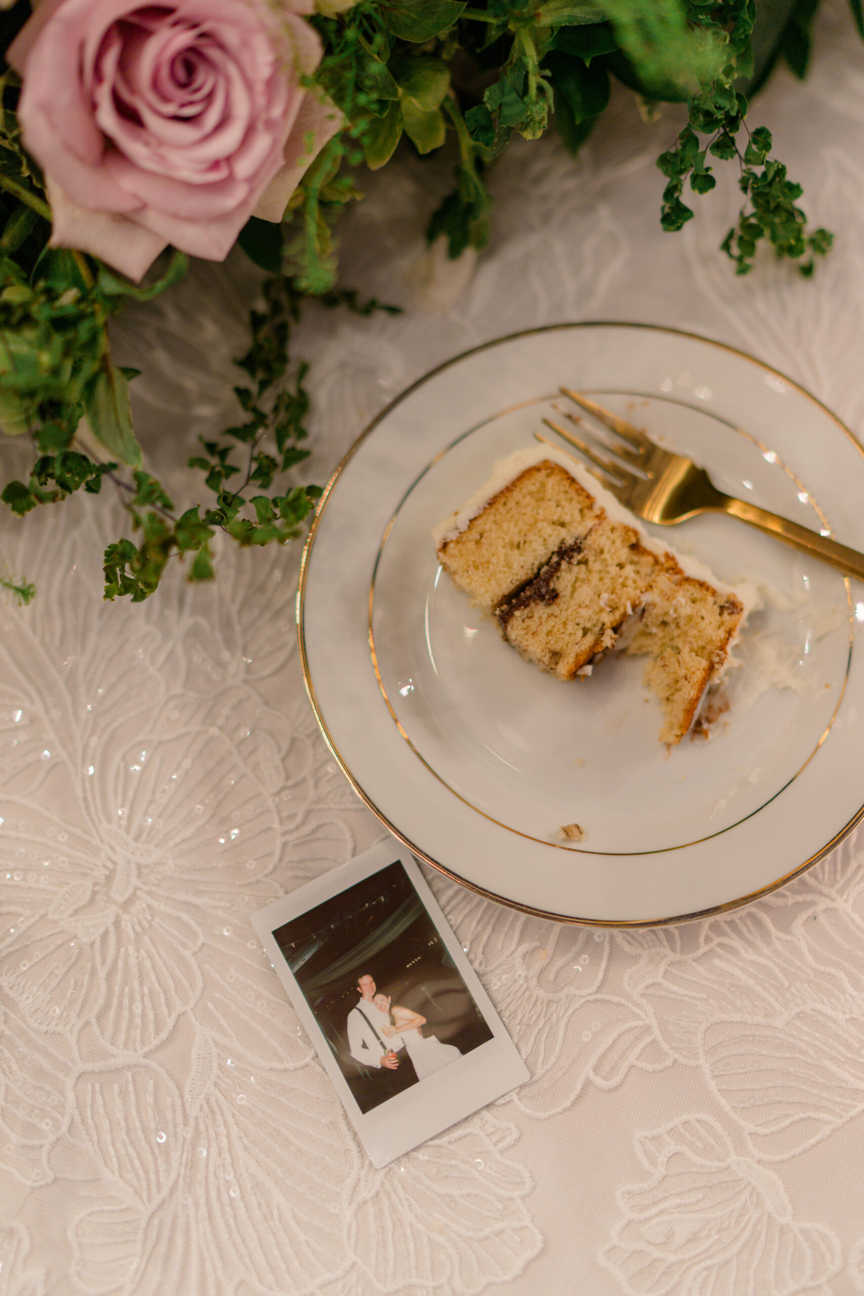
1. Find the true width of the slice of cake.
Probably around 5.3cm.
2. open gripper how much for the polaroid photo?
The polaroid photo: about 5.3cm.
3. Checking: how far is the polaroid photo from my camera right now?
It's roughly 30.5cm from the lens.
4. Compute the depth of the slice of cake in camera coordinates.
Close to 29.9cm.
